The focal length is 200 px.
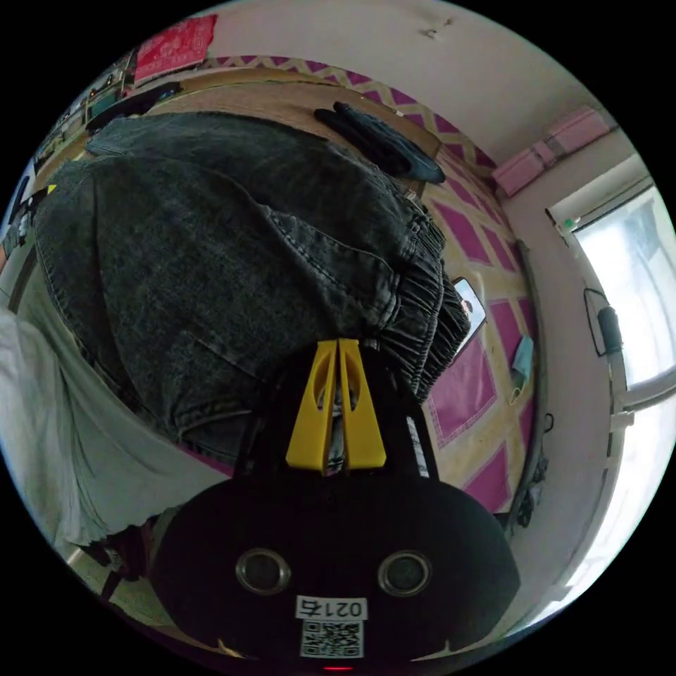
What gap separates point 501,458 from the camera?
33.0cm

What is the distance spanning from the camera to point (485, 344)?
0.363m

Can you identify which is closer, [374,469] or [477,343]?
[374,469]

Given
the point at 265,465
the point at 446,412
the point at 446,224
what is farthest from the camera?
the point at 446,224

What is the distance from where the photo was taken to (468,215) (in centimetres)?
55.1

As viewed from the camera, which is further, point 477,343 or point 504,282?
point 504,282

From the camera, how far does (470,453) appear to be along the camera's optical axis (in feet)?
0.932

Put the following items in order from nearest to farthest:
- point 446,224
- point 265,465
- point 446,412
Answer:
point 265,465 → point 446,412 → point 446,224

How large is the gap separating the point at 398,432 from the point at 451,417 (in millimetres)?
271

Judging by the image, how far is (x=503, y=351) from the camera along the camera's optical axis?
0.399 meters

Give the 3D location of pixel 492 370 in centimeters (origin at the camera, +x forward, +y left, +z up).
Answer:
(35.8, -32.7, -5.5)

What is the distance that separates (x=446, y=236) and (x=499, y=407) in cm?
42.0

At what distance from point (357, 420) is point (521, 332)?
2.376 ft

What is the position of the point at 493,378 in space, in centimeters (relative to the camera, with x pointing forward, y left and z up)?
(35.6, -33.0, -7.3)

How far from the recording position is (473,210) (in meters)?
0.610

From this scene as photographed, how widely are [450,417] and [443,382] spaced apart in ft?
0.194

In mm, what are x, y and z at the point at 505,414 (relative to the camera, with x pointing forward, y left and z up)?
(359, -389, -165)

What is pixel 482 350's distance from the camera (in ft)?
1.153

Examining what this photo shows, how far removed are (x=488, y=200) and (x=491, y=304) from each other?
42.25 inches

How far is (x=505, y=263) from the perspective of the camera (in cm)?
59.5

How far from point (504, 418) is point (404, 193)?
52.0 centimetres

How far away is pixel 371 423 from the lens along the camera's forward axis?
72 mm

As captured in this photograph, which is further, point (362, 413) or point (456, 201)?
point (456, 201)
